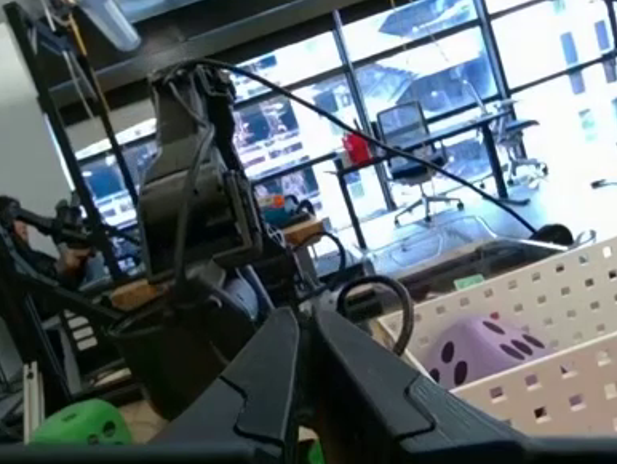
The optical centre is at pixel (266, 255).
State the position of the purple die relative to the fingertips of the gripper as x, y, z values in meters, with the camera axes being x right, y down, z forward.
0.134, 0.046, 0.240
